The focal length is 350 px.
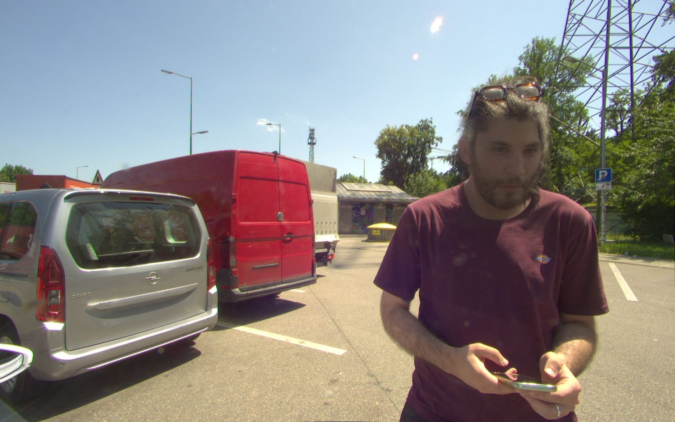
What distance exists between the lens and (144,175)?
6.46 metres

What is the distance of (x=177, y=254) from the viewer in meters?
3.59

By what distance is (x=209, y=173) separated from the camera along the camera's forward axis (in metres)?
5.23

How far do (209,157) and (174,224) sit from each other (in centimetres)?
197

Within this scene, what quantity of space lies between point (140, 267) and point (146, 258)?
3.8 inches

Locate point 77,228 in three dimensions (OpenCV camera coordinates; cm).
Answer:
(-210, 8, 278)

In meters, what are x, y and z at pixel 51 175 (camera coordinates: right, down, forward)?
(-17.25, -2.44, 20.75)

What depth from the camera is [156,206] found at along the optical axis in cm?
349

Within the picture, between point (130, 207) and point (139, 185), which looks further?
point (139, 185)

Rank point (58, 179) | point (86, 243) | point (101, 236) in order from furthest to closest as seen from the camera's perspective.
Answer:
point (58, 179) → point (101, 236) → point (86, 243)

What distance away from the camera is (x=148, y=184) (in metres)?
6.32

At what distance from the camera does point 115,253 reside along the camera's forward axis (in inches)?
121

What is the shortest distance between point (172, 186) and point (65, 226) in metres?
3.11

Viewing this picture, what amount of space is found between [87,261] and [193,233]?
3.66 ft

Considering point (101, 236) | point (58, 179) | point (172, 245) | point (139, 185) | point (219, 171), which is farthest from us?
point (58, 179)

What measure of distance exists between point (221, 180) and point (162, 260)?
1925 mm

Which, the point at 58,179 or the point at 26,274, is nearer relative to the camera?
the point at 26,274

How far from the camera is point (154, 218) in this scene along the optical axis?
4272 millimetres

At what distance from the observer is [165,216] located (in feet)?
12.0

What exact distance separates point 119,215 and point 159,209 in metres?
0.39

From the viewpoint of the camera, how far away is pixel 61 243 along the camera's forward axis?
277 centimetres

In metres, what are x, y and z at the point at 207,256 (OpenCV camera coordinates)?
(-1.49, 0.43, 3.94)

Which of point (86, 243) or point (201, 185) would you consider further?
point (201, 185)
